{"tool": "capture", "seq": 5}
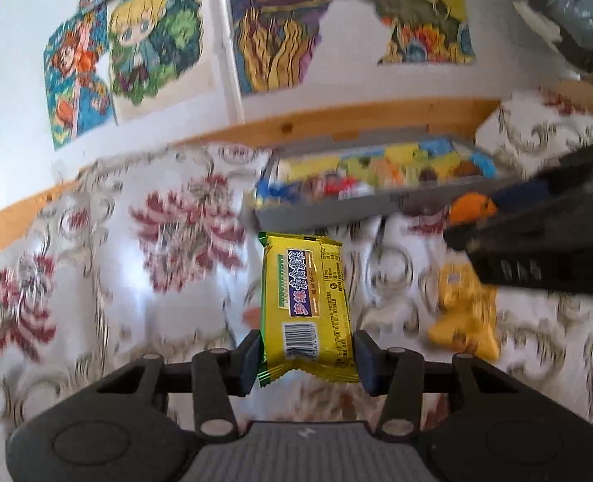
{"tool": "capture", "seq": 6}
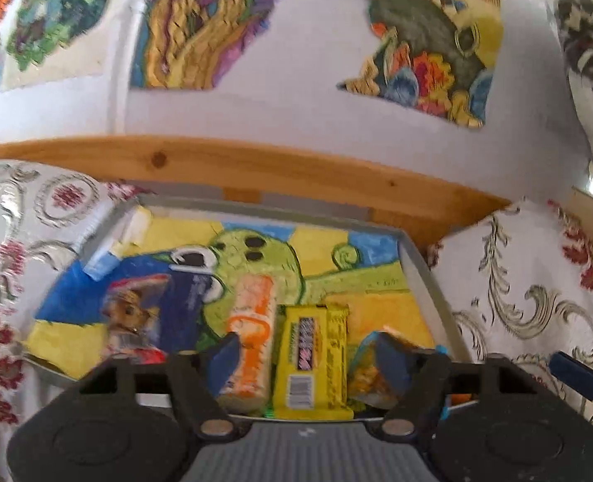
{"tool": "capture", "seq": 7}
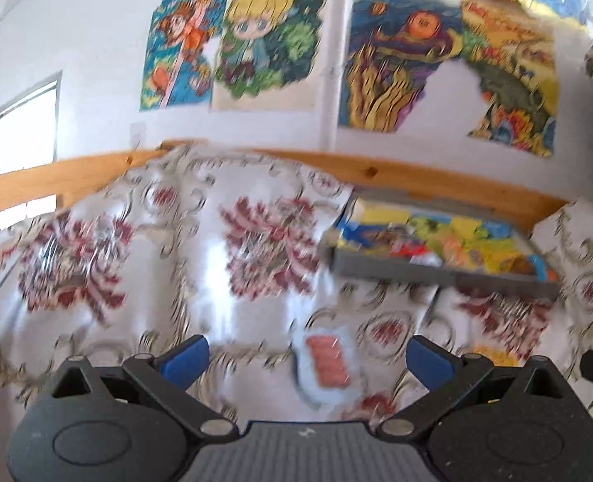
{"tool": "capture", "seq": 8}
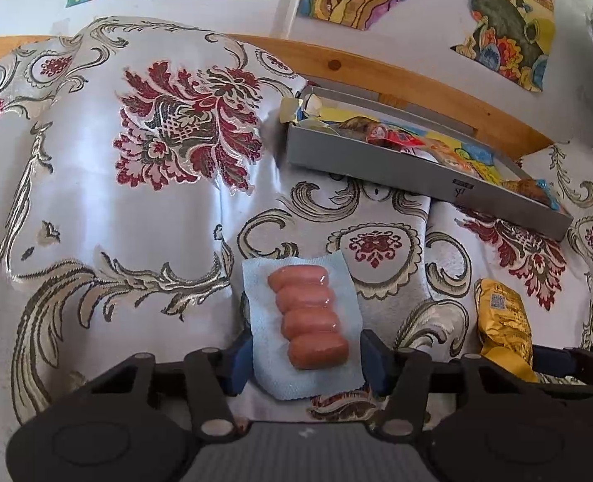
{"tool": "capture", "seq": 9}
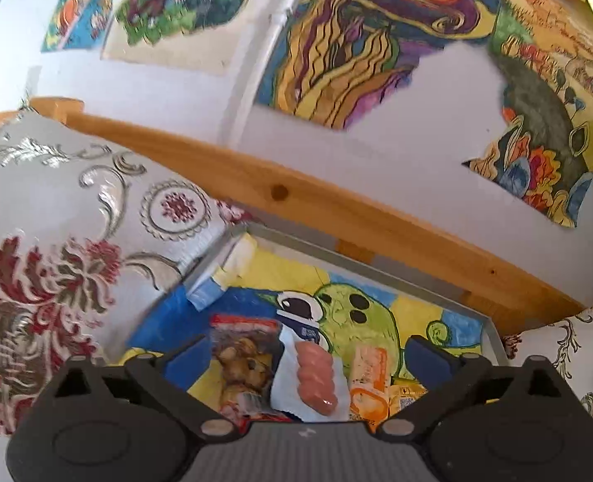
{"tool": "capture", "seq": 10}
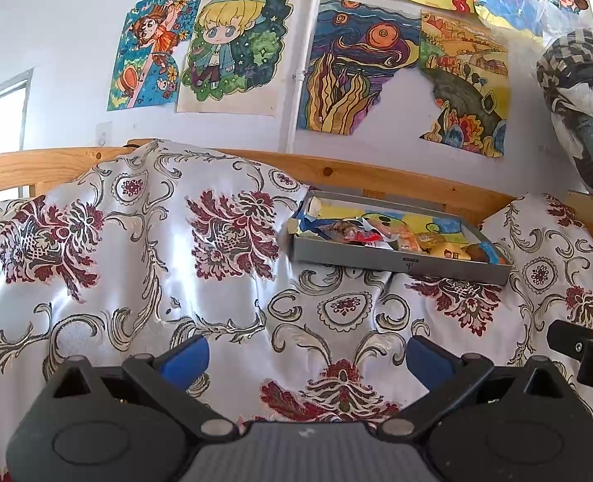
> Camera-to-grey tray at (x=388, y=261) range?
430 mm
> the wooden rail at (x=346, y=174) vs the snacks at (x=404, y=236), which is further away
the wooden rail
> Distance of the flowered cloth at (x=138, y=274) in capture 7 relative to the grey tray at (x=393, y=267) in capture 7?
319 mm
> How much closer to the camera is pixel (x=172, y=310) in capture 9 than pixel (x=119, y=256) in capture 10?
99 mm
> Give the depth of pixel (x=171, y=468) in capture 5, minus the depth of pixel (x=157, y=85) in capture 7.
-686 mm
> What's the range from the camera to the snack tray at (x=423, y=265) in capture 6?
332 mm
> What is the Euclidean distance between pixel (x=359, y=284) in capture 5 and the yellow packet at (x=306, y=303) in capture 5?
124 mm
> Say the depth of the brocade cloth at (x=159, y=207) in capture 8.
182 mm
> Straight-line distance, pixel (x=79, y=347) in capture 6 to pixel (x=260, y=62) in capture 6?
386 mm
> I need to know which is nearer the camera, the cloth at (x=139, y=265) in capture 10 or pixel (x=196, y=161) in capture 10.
the cloth at (x=139, y=265) in capture 10
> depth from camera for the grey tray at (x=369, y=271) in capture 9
369 mm
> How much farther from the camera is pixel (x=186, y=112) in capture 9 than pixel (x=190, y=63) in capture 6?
54 mm
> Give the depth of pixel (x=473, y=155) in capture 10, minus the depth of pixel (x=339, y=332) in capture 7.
329 mm
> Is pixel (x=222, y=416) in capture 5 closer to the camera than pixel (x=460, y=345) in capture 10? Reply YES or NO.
YES
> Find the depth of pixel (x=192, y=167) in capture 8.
213 mm
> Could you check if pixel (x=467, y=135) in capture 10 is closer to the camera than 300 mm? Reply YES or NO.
NO
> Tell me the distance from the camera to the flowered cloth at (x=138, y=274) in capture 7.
328 mm
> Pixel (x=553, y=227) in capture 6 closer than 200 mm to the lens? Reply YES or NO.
NO
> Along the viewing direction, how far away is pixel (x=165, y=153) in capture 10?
480 mm
